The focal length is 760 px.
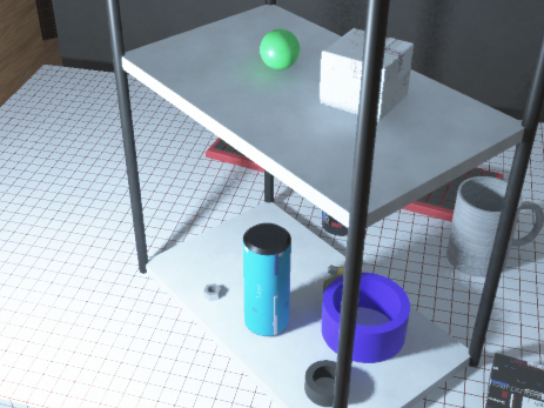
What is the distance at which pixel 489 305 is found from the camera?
83.3cm

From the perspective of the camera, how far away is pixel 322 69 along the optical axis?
711 millimetres

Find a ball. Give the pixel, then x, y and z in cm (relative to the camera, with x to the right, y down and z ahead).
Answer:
[280, 48], at (0.8, -15.5, 76.0)

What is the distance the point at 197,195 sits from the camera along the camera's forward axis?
1139 millimetres

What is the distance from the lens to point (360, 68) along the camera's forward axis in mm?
687

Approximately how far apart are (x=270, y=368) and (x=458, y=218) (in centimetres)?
31.2

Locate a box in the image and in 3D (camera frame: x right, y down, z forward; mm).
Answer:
(536, 402), at (270, 203, 818)

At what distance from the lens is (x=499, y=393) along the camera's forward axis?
0.83m

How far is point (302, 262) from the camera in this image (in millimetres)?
1004

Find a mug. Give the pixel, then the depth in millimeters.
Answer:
[482,225], 960 millimeters

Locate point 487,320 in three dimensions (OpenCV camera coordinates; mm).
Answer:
(230, 124, 848)

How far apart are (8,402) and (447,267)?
56.9cm

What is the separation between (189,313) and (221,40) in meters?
0.33

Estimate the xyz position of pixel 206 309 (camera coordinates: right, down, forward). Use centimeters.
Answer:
(-8.1, 12.9, 93.5)

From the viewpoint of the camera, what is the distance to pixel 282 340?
89.9 centimetres

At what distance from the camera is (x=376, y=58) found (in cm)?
50.4

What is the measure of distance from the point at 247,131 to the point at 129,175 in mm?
261
